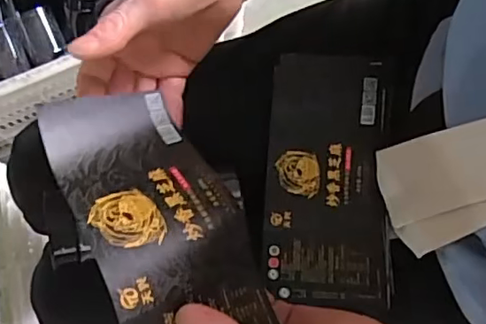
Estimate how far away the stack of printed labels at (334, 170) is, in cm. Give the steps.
Endpoints: (327, 56), (326, 307)
Actual size ≈ 20.5 cm
Size in pixels = √((327 − 326)² + (307 − 56)²) = 251 px
Focal length ≈ 550 px
Depth = focal length × actual size ÷ size in pixels = 550 × 20.5 ÷ 251 = 44.9 cm
